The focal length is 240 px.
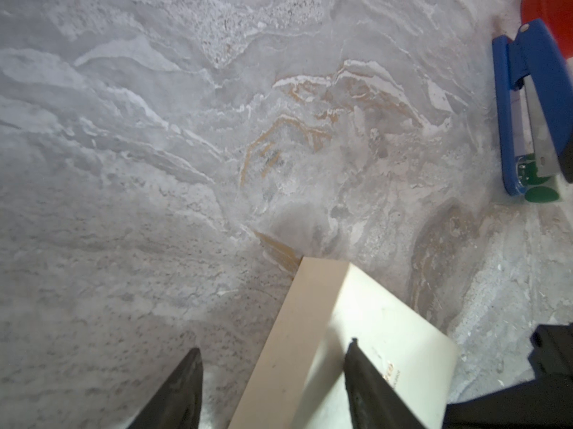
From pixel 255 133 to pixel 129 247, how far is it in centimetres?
7.5

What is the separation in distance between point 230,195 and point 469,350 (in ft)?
0.760

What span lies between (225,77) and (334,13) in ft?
0.300

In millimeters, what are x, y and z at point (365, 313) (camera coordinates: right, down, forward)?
(32, 38, 100)

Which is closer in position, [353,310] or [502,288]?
[353,310]

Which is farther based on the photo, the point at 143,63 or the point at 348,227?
the point at 348,227

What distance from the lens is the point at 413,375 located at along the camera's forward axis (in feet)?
0.359

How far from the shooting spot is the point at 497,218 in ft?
0.810

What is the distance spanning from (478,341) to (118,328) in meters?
0.268

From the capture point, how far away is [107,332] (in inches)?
3.38

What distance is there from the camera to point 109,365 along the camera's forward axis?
0.280 feet

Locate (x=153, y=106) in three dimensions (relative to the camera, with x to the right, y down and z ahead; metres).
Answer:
(-0.057, -0.043, 0.100)

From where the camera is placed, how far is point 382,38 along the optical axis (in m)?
0.178

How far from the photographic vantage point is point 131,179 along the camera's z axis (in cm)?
9.4

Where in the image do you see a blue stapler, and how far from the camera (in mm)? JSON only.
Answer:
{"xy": [544, 111], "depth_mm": 237}

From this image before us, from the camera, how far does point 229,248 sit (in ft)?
0.365

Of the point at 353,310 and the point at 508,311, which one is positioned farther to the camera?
the point at 508,311

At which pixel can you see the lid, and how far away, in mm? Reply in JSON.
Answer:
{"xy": [381, 316], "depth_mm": 104}

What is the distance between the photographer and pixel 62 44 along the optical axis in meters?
0.086
